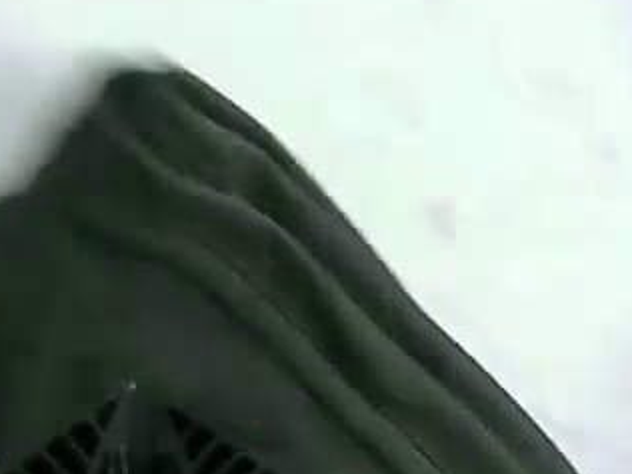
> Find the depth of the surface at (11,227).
Looks like 18.8cm.
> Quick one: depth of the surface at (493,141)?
19.8cm, roughly.
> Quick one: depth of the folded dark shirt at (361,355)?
It's 19.3cm away.
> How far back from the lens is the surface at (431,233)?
The camera is 19.9cm from the surface at (431,233).
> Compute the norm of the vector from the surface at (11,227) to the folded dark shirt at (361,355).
They're about 8.0cm apart.
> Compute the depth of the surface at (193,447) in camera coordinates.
Looks like 11.2cm.
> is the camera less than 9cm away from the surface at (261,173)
no
